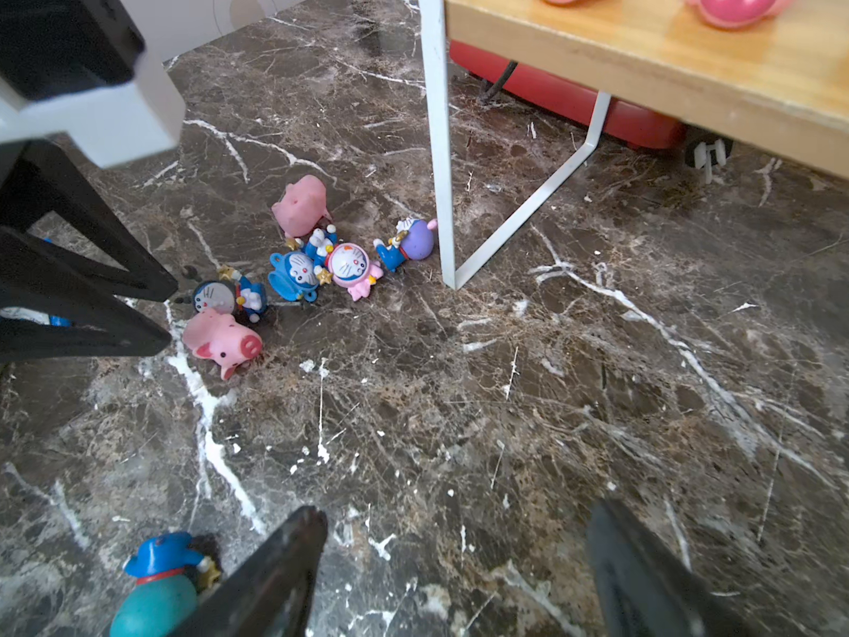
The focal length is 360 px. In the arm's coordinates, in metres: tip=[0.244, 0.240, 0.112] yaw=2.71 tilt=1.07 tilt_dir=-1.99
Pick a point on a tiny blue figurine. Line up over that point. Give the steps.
Tiny blue figurine: pixel (292, 277)
Where the gripper would land: (466, 548)
Offset right in the image ≈ -0.117 m
Offset up in the image ≈ 0.143 m
Image right, in the arm's axes = (cos(yaw), sin(yaw)) = (cos(2.71), sin(2.71)) = (-0.908, 0.418)
Image up, in the arm's axes = (-sin(yaw), cos(yaw)) = (-0.418, -0.908)
Move = offset right × image right + offset up × image up = -0.117 × (-0.908, 0.418) + 0.143 × (-0.418, -0.908) = (0.046, -0.179) m
Target = tip + move = (0.244, 0.240) + (0.046, -0.179) = (0.290, 0.061) m
Distance to move = √(0.046² + (-0.179)²) = 0.185 m
Lined up before moving (within 0.02 m)? 0.185 ≥ 0.02, so no
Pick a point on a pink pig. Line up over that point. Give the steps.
Pink pig: pixel (214, 337)
Where the gripper would land: (466, 548)
Offset right in the image ≈ -0.151 m
Offset up in the image ≈ 0.098 m
Image right, in the arm's axes = (cos(yaw), sin(yaw)) = (cos(2.71), sin(2.71)) = (-0.908, 0.418)
Image up, in the arm's axes = (-sin(yaw), cos(yaw)) = (-0.418, -0.908)
Move = offset right × image right + offset up × image up = -0.151 × (-0.908, 0.418) + 0.098 × (-0.418, -0.908) = (0.096, -0.152) m
Target = tip + move = (0.244, 0.240) + (0.096, -0.152) = (0.340, 0.088) m
Distance to move = √(0.096² + (-0.152)²) = 0.180 m
Lined up before moving (within 0.02 m)? 0.180 ≥ 0.02, so no
